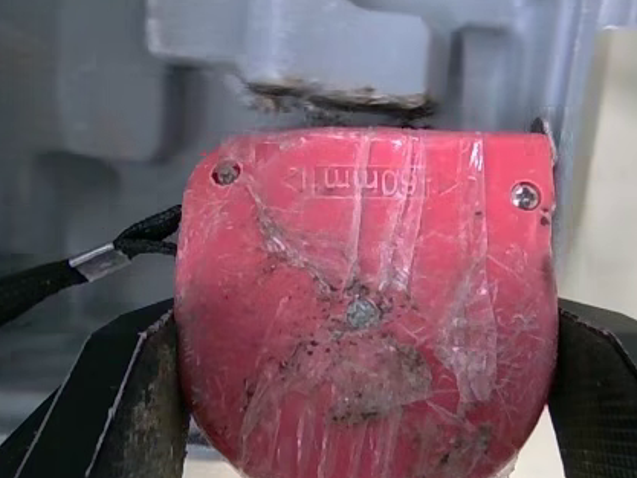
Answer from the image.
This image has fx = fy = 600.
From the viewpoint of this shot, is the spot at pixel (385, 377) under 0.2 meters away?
Yes.

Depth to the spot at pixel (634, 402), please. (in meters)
It's 0.068 meters away.

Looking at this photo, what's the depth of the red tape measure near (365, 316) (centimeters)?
The depth is 8.3 centimeters.

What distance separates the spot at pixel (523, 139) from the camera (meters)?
Close to 0.090 meters.

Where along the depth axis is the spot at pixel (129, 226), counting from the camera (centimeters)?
10.8 centimeters from the camera.

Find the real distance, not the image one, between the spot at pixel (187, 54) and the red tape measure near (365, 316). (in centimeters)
Roughly 5.3 centimeters.

